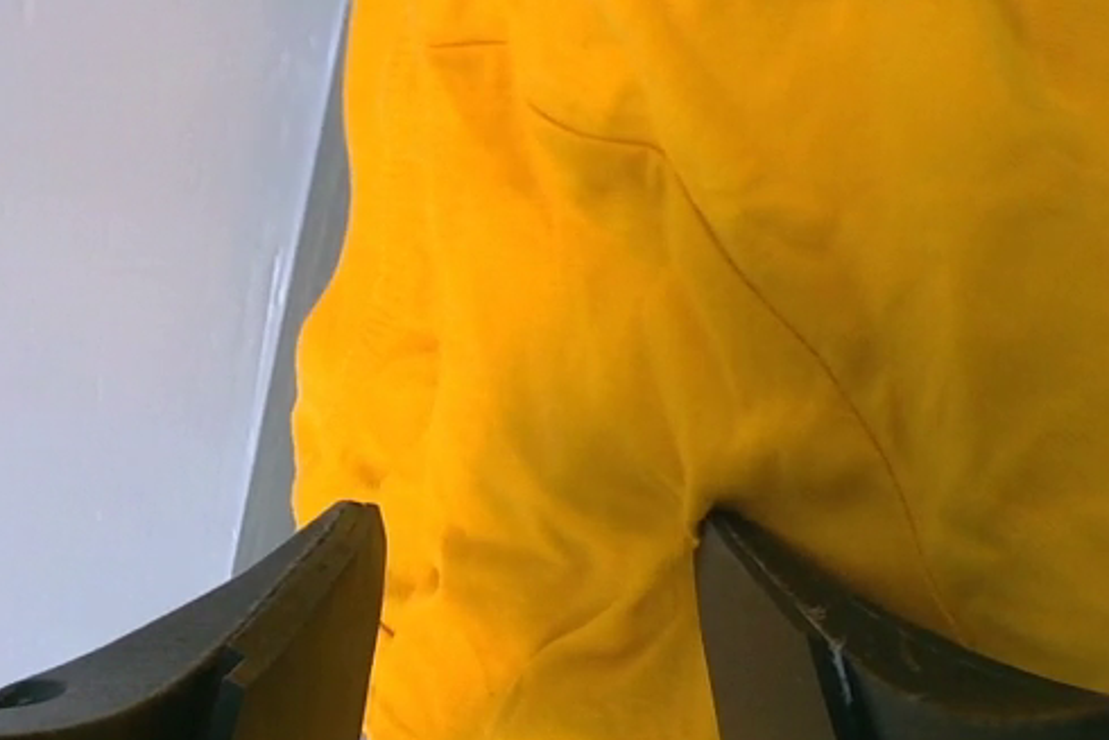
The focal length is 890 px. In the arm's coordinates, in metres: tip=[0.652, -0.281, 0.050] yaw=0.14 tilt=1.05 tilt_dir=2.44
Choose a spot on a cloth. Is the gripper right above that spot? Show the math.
Cloth: at (824, 202)
Spot straight below the gripper: (538, 525)
Error right in the image ≈ 0.045 m
Error up in the image ≈ 0.051 m
Image right, in the arm's axes = (cos(yaw), sin(yaw)) = (cos(0.14), sin(0.14)) = (0.990, 0.140)
Image up, in the arm's axes = (-sin(yaw), cos(yaw)) = (-0.140, 0.990)
Move = error right · image right + error up · image up = 0.045 · (0.990, 0.140) + 0.051 · (-0.140, 0.990) = (0.037, 0.057) m
New position = tip + move = (0.652, -0.281) + (0.037, 0.057) = (0.689, -0.224) m
Length of the move = √(0.037² + 0.057²) = 0.068 m
Lined up (within 0.02 m)? 0.068 ≥ 0.02, so no
